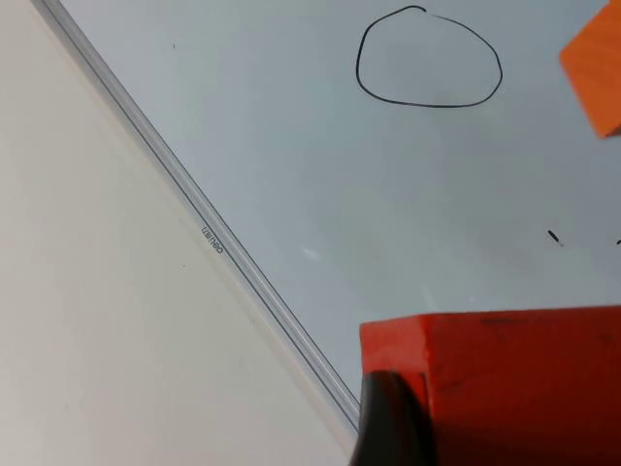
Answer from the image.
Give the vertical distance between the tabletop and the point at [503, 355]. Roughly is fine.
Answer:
approximately 26 cm
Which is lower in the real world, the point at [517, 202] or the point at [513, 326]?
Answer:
the point at [517, 202]
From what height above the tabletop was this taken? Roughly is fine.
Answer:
approximately 37 cm
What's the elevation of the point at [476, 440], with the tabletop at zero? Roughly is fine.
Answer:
approximately 26 cm
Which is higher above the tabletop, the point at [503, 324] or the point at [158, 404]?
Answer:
the point at [503, 324]
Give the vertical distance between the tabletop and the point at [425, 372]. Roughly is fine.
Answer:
approximately 26 cm
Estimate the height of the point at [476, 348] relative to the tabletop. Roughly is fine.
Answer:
approximately 26 cm
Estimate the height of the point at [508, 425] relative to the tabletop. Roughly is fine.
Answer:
approximately 26 cm
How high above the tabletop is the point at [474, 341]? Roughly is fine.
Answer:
approximately 26 cm
